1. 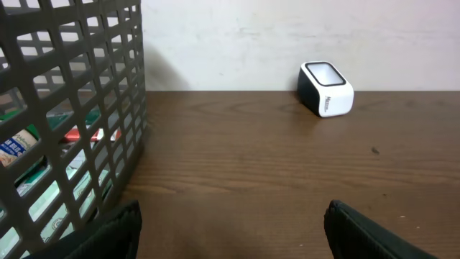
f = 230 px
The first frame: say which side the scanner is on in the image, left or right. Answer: right
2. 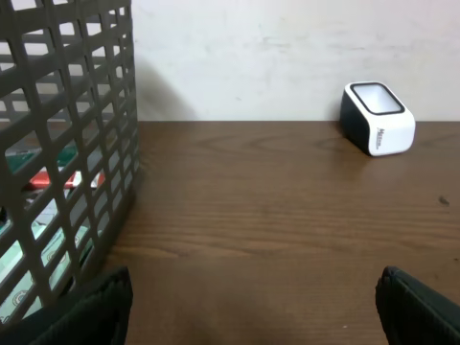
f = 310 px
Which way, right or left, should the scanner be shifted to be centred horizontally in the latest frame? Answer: left
